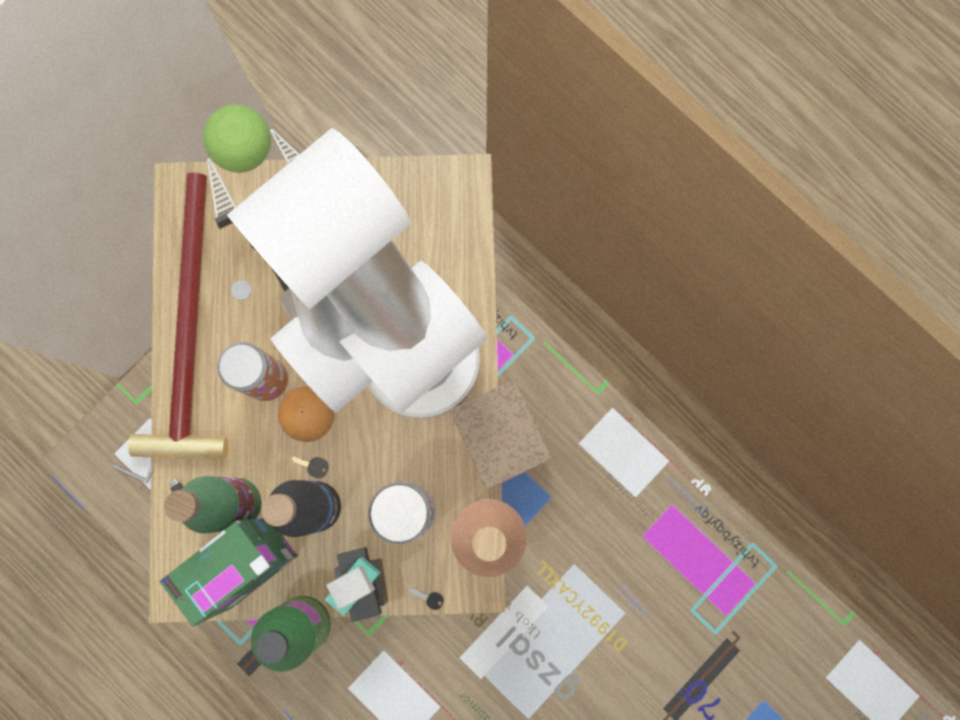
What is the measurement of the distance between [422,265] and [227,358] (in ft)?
0.811

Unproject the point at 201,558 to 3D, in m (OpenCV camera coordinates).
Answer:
(-0.282, 0.201, 1.049)

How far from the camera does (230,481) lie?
3.682 feet

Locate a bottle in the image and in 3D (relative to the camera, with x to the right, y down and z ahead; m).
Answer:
(213, 503), at (-0.270, 0.145, 1.051)

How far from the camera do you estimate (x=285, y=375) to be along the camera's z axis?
1219 mm

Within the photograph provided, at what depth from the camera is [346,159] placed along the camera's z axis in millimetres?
838

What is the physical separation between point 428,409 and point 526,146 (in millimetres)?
619

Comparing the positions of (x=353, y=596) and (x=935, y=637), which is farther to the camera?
(x=935, y=637)

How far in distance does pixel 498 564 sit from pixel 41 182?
32.53 inches

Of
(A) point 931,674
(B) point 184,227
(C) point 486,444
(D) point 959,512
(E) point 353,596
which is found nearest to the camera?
(E) point 353,596

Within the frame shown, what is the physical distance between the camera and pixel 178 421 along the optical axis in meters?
1.209

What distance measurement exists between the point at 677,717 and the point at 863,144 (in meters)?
1.452

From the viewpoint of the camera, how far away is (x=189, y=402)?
1218mm

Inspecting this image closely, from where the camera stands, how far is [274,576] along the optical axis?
121.1 centimetres

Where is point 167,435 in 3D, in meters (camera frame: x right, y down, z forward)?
(-0.366, 0.088, 1.215)

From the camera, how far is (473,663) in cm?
120.0

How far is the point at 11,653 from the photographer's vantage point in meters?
2.070

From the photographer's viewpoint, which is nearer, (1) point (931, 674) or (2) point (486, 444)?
(2) point (486, 444)
